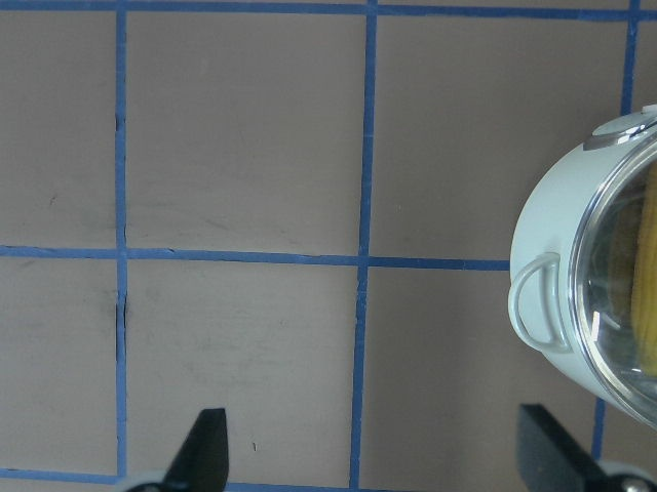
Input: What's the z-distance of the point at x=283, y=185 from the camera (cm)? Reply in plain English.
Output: The z-distance from the camera to the point at x=283, y=185 is 45.9cm.
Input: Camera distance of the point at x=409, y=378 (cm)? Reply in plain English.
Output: Along the camera's viewing axis, the point at x=409, y=378 is 46.9cm out.
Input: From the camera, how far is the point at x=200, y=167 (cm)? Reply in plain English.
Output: The distance from the camera to the point at x=200, y=167 is 46.1cm.
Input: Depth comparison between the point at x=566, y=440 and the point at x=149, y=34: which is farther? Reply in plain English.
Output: Looking at the point at x=566, y=440 and the point at x=149, y=34, the one further back is the point at x=149, y=34.
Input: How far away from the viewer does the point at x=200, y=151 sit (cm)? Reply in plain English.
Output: The scene depth at the point at x=200, y=151 is 45.9cm.
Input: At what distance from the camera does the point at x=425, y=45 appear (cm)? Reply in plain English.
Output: The distance from the camera to the point at x=425, y=45 is 44.5cm.
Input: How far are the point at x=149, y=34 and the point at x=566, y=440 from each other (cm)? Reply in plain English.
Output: The distance of the point at x=149, y=34 from the point at x=566, y=440 is about 47.8cm.
